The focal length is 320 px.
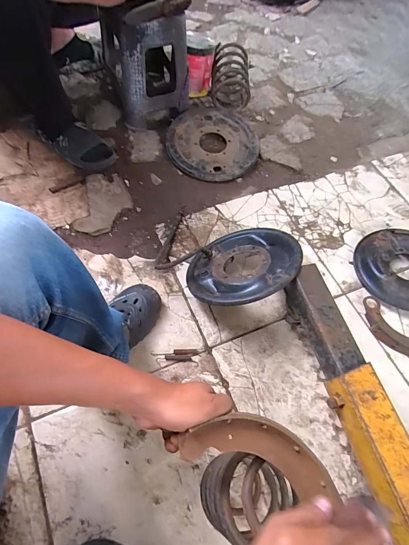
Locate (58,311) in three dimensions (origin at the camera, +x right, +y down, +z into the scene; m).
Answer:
(-0.184, 0.050, 0.390)

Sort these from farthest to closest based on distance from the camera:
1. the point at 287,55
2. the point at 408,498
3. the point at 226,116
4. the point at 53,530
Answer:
the point at 287,55 → the point at 226,116 → the point at 53,530 → the point at 408,498

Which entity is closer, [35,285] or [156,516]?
[35,285]

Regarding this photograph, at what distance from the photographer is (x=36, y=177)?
2.962 feet

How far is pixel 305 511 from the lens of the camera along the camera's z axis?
309 millimetres

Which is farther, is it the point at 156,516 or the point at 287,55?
the point at 287,55

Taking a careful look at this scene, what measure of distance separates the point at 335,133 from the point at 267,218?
0.475 m

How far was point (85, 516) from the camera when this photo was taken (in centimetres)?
55.5

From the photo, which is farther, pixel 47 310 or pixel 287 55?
pixel 287 55

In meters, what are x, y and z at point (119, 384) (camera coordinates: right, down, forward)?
(-0.084, 0.111, 0.306)

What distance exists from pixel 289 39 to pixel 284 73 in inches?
9.99

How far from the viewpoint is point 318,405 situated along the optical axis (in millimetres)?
699

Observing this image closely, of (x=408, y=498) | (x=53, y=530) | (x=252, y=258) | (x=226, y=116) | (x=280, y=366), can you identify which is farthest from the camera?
(x=226, y=116)

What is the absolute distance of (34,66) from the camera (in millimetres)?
668

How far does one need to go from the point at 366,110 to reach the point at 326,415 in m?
1.166

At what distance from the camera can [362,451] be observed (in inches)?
20.94

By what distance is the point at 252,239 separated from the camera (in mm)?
828

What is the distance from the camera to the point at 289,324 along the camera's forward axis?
0.786 m

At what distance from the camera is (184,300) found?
2.637 feet

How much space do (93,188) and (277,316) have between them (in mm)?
633

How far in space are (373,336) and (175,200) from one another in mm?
659

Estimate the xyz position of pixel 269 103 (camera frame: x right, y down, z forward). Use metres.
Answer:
(0.244, -0.643, 1.236)

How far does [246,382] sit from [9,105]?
3.246 feet
